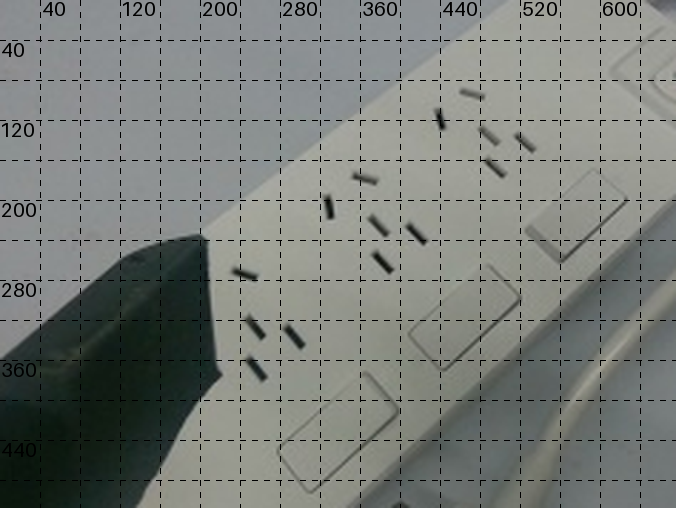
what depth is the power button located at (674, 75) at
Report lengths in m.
0.178 meters.
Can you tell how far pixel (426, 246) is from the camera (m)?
0.171 meters.
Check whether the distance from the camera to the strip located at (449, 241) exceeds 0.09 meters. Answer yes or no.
Yes.
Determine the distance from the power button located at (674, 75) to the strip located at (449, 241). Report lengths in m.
0.089 meters.
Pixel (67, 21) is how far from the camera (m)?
0.252 meters.
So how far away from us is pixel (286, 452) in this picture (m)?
0.157 meters.
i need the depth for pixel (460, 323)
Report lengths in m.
0.162 meters.
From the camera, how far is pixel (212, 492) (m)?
0.157 meters.
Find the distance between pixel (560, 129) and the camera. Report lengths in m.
0.179 meters.
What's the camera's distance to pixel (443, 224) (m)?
0.173 meters.
